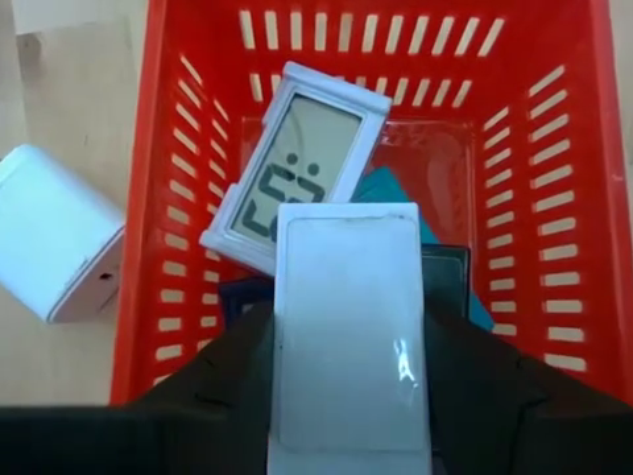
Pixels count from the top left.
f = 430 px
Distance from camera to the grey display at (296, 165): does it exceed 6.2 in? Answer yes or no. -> No
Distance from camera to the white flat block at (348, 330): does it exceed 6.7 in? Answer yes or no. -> No
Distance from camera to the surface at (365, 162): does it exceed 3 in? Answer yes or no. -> Yes
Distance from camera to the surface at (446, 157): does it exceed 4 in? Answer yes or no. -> Yes
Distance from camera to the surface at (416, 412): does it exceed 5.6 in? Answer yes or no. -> No
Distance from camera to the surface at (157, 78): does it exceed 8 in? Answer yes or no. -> No
